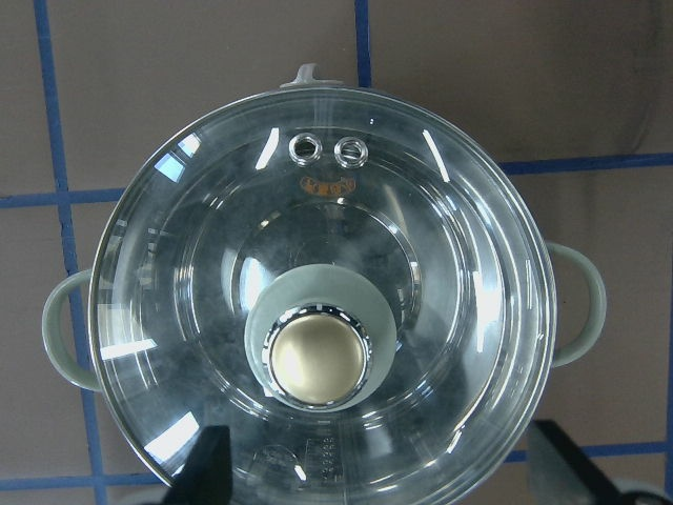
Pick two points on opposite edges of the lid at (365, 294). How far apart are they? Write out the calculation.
Actual size ≈ 23.8 cm
Edges: (91, 296), (553, 293)
Size in pixels = sqrt((553 - 91)^2 + (296 - 293)^2) = 462 px
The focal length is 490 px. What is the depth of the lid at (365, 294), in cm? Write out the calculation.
Depth = focal length * actual size / size in pixels = 490 * 23.8 / 462 = 25.2 cm
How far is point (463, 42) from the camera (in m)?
0.367
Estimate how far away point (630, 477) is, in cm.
40.9
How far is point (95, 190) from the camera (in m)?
0.381
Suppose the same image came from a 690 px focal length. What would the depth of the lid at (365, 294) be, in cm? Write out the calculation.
Depth = focal length * actual size / size in pixels = 690 * 23.8 / 462 = 35.5 cm
